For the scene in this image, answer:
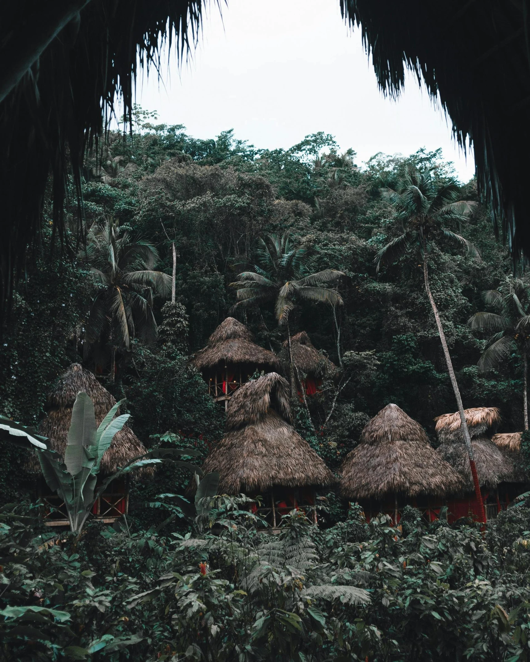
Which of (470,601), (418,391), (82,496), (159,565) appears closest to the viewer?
(470,601)

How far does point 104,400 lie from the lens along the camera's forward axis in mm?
11625

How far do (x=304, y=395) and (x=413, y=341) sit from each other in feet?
13.3

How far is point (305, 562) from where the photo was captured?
11.5 feet

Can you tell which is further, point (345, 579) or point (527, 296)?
point (527, 296)

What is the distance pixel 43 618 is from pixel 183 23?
7.10 feet

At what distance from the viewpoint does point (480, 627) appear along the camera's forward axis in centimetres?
263

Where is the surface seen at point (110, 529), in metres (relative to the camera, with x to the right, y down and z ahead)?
(-1.66, 2.14, 6.02)

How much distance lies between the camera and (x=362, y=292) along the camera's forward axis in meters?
19.5

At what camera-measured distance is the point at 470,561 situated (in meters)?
3.39

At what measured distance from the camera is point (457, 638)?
8.86 feet

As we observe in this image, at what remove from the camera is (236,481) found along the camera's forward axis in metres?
11.1

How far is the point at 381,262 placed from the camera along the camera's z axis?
15500 mm

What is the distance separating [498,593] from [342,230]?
69.7ft

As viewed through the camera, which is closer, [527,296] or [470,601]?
[470,601]

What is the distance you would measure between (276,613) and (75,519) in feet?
17.2

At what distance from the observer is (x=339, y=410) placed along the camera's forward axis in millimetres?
16406

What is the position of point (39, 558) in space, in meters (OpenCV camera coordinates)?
(-1.24, 1.26, 3.09)

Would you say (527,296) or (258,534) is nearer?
(258,534)

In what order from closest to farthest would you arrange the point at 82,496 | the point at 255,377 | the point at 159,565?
the point at 159,565 → the point at 82,496 → the point at 255,377

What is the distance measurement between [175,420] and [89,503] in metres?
6.29

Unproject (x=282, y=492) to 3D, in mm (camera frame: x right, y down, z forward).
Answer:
(397, 3574, 12375)

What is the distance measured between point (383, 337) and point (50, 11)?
18.1 metres
